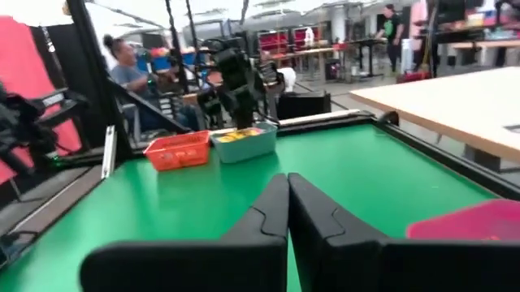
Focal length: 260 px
**Suppose the orange bin at (179, 154) moved straight down the image without any sideways drift. Would it end up in the right half of the frame?**
no

**If only the right half of the picture were blacked out, would the orange bin at (179, 154) be mostly blacked out too?**
no

